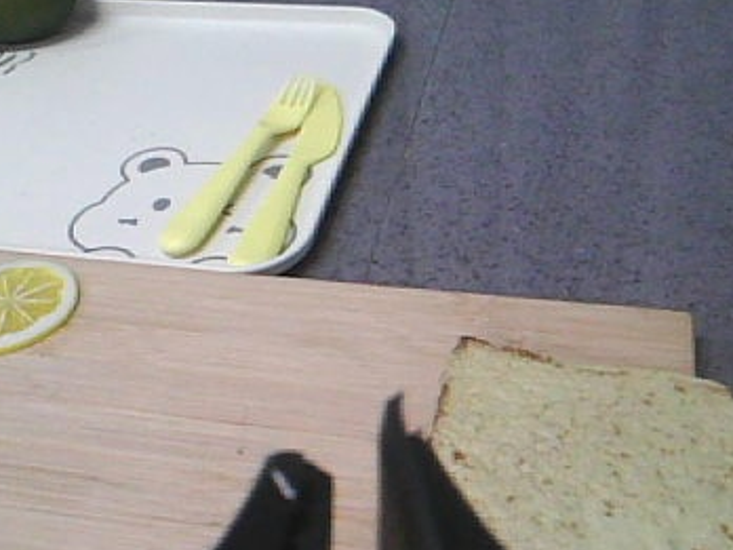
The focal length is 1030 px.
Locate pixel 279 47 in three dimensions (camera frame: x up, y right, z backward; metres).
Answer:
(0.142, -0.054, -0.640)

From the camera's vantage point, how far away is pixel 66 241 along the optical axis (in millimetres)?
499

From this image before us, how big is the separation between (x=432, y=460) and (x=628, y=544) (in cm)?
23.4

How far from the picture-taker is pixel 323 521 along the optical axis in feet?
0.313

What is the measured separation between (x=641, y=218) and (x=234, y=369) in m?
0.208

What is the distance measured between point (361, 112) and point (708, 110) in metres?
0.185

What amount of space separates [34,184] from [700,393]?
348mm

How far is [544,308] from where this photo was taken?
42.2 cm

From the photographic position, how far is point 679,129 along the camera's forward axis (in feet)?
1.791

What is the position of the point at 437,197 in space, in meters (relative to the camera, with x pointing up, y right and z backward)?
(0.039, 0.035, -0.513)

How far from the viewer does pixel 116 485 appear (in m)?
0.367

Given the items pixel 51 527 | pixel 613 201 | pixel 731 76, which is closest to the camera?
pixel 51 527

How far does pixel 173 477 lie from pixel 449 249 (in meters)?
0.176

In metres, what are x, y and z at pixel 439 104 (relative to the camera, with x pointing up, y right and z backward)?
(0.096, 0.041, -0.582)

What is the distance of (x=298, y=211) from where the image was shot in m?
0.501

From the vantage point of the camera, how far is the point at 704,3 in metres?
0.653

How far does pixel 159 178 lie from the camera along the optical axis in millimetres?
536

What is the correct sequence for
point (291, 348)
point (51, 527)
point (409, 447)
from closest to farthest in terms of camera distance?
point (409, 447)
point (51, 527)
point (291, 348)

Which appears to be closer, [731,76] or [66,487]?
[66,487]

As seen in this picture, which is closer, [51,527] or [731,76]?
[51,527]

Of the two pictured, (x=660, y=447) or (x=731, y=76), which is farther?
(x=731, y=76)

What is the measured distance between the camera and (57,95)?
0.610m

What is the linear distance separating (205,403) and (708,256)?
231mm
